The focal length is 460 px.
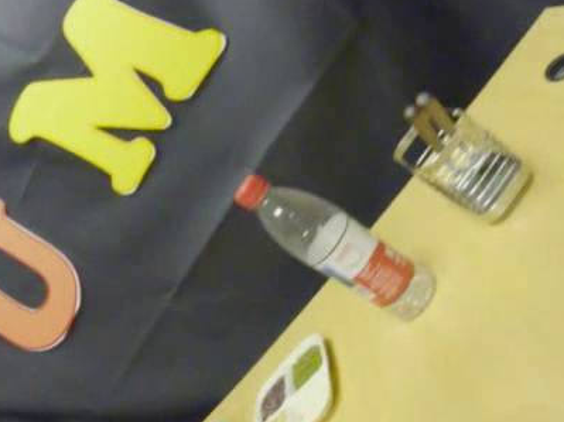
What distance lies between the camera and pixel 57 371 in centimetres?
85.0

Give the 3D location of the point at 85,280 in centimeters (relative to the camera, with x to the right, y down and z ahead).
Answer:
(-38.5, 14.5, 82.5)

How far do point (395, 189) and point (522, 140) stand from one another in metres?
0.329

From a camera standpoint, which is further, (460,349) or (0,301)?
(0,301)

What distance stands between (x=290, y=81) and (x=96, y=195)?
0.417 meters

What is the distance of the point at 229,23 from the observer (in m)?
0.721

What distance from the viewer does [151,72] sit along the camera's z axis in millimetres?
743

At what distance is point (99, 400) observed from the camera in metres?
0.866

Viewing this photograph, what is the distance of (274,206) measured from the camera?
429 millimetres

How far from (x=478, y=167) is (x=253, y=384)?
559 mm

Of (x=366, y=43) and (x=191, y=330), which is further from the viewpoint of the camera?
(x=191, y=330)

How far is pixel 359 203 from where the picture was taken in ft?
2.660

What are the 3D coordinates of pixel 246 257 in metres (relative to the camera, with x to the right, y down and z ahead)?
(-0.064, 0.097, 0.827)

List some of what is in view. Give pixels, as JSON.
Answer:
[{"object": "small wire-sided toaster rack", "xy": [464, 163]}, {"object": "water bottle", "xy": [339, 249]}]

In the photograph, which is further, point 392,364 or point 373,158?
point 373,158

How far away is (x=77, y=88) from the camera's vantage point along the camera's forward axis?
2.435 feet

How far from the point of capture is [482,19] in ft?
2.358

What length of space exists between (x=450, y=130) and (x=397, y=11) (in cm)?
47.4
